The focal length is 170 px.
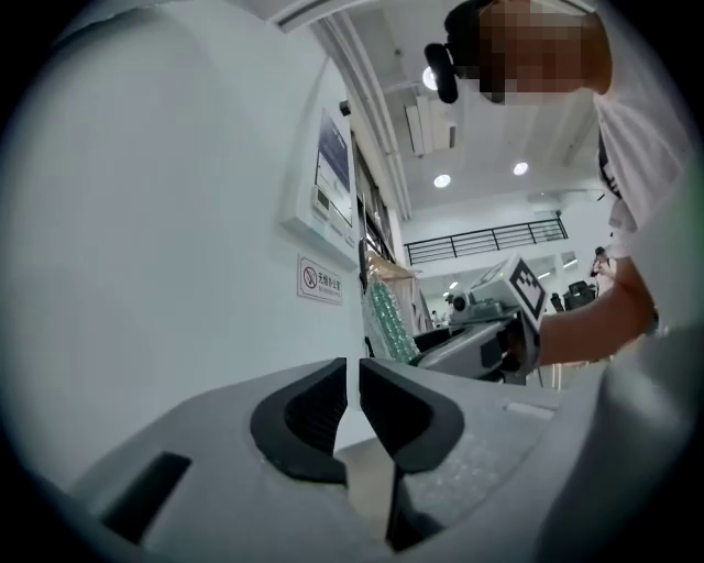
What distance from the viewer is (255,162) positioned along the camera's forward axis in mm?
321

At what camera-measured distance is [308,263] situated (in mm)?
480

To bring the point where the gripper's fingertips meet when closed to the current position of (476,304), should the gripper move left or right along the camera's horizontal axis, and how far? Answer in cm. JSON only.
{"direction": "right", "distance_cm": 12.5}

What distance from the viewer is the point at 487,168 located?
155.92 inches

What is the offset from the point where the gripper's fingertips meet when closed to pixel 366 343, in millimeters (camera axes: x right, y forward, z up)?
(59, 594, -239)

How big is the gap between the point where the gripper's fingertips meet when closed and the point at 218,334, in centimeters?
25.0

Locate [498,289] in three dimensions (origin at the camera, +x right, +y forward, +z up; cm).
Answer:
(13.8, 12.5, -1.1)

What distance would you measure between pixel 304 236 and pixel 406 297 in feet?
2.66

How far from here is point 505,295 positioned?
0.387 ft

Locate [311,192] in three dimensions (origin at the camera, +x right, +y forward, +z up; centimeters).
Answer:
(-12.1, 46.5, 25.8)

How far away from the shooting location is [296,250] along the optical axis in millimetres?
441

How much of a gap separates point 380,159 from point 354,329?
13.721 feet

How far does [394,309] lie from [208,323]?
274mm

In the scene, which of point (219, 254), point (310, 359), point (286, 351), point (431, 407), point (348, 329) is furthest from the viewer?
point (348, 329)

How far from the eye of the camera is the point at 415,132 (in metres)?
3.21

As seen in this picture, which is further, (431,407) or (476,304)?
(476,304)

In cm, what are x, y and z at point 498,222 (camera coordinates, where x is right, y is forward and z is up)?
(519.6, 456.8, 195.1)

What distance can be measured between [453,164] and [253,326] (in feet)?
20.35

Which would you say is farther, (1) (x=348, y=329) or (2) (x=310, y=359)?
(1) (x=348, y=329)

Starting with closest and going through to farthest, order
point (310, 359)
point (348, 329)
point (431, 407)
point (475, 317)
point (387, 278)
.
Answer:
point (431, 407), point (475, 317), point (310, 359), point (348, 329), point (387, 278)

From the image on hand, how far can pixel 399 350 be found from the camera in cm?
10.2

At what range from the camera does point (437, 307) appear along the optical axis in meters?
5.71

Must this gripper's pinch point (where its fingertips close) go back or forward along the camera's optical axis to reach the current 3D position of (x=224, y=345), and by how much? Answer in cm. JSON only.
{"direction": "forward", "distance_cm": 11.3}

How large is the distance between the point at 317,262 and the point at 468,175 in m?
6.48

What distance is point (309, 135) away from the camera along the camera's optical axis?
50.1 centimetres

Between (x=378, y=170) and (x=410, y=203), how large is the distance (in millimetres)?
2488

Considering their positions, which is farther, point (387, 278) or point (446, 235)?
point (446, 235)
